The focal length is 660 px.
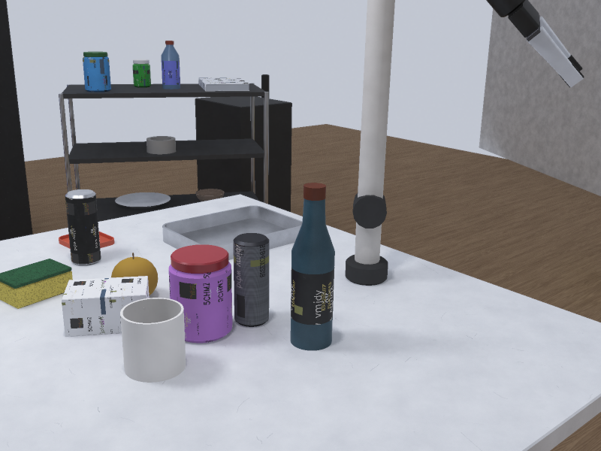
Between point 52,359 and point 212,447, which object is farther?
point 52,359

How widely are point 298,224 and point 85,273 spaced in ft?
1.467

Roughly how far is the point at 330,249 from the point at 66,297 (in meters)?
0.384

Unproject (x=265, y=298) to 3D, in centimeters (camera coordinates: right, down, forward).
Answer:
(-5.2, 10.9, 98.8)

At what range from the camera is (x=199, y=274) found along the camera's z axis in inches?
35.80

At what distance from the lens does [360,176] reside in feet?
3.672

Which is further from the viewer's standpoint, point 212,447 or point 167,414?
point 167,414

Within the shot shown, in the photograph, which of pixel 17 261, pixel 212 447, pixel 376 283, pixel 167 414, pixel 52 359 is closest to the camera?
pixel 212 447

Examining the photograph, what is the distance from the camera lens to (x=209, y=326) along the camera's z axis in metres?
0.932

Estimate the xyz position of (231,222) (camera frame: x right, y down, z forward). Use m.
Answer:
(-0.155, -0.006, 1.472)

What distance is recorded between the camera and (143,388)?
2.716 feet

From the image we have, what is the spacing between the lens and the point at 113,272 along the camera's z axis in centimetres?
105.5

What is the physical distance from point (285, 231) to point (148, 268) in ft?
1.172

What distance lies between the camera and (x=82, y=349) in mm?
920

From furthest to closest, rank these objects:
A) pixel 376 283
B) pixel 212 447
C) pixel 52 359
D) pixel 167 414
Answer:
pixel 376 283, pixel 52 359, pixel 167 414, pixel 212 447

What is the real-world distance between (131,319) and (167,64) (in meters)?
1.683

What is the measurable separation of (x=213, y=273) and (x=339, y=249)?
0.459 metres

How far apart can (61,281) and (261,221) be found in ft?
1.673

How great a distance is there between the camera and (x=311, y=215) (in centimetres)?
88.2

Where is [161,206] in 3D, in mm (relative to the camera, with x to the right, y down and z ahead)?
(-537, -74, 2563)

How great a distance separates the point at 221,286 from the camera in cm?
92.7

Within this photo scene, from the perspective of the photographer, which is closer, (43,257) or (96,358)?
(96,358)

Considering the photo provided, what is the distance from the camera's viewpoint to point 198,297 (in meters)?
0.915
